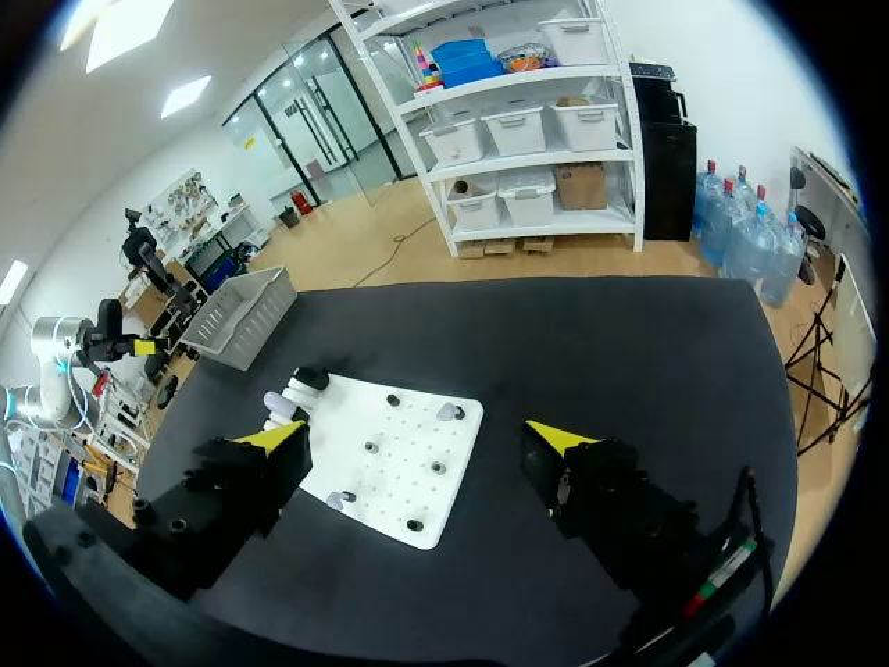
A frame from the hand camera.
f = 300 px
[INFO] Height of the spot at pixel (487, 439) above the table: 0 centimetres
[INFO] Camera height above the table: 27 centimetres
